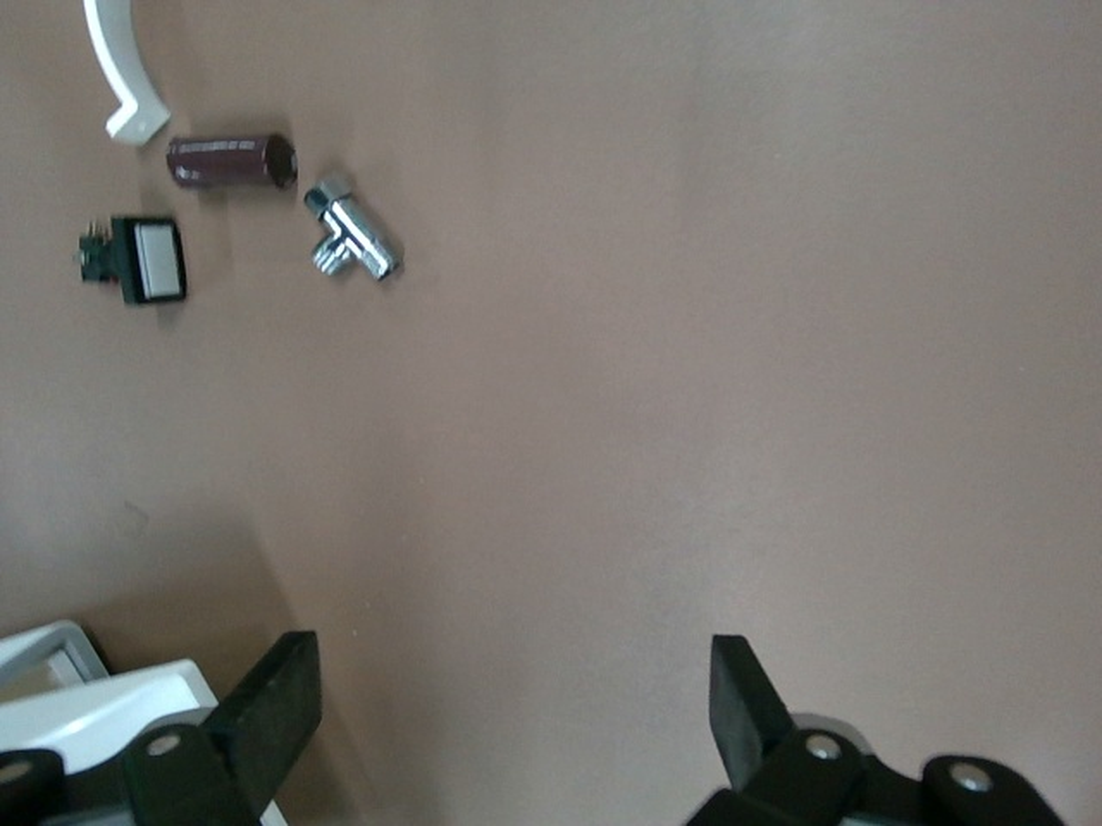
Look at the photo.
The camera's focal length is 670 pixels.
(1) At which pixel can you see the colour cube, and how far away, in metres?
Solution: not found
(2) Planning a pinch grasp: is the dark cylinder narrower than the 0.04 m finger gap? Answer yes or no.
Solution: yes
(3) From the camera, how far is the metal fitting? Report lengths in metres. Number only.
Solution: 0.360
